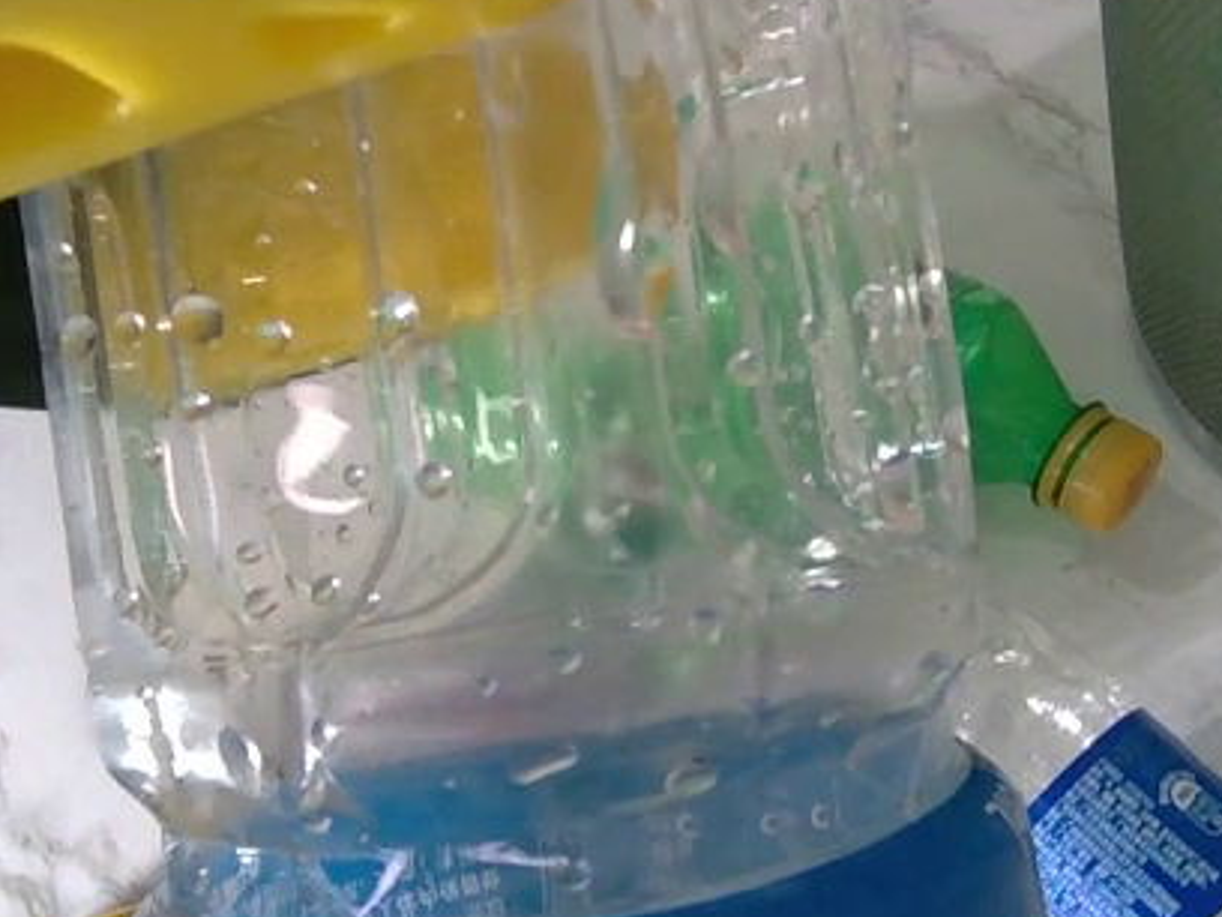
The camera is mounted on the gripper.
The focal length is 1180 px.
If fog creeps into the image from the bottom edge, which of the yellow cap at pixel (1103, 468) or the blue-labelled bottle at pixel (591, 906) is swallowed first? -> the blue-labelled bottle
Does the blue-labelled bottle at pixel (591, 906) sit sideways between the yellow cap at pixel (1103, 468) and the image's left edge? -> yes
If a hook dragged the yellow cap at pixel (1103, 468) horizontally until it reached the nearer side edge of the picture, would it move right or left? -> right
